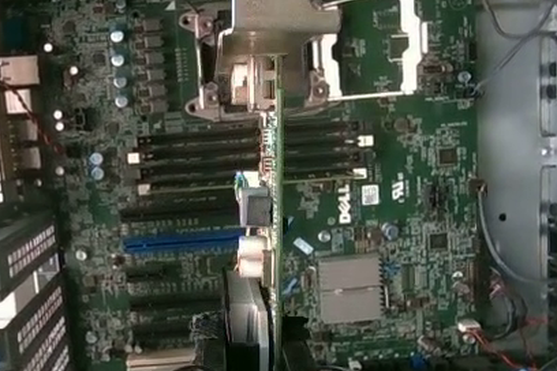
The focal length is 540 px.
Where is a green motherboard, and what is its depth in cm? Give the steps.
Position in the image: (376, 225)
Edges: (61, 151), (476, 131)
Span in the image = √((476 - 61)² + (151 - 131)²) = 415 px
Actual span ≈ 27.4 cm
Depth = focal length × actual span / span in the image = 540 × 27.4 / 415 = 35.7 cm
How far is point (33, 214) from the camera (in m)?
0.330
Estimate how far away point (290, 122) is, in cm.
35.6
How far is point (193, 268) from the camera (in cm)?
36.7
